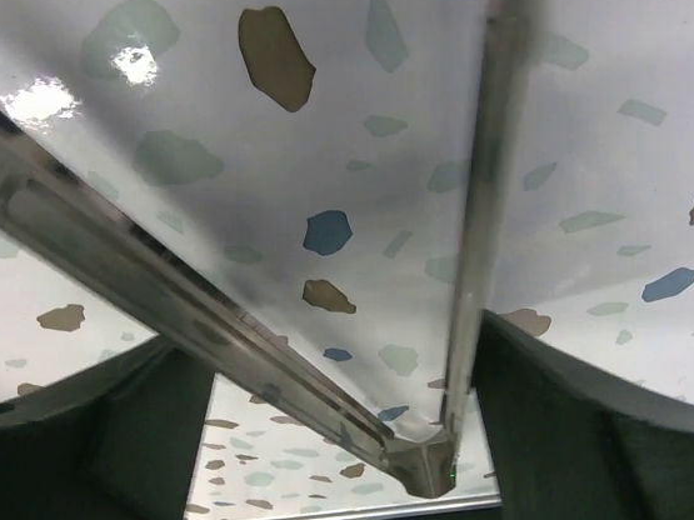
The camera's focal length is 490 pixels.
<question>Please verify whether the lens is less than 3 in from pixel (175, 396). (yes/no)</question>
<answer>no</answer>
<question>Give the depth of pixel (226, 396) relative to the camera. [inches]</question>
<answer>7.4 in</answer>
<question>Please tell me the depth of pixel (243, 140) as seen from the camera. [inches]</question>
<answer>4.1 in</answer>
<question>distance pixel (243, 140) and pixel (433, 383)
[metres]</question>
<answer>0.117 m</answer>
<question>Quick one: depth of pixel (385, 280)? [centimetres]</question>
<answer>13.8 cm</answer>
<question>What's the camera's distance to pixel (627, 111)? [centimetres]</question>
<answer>10.0 cm</answer>
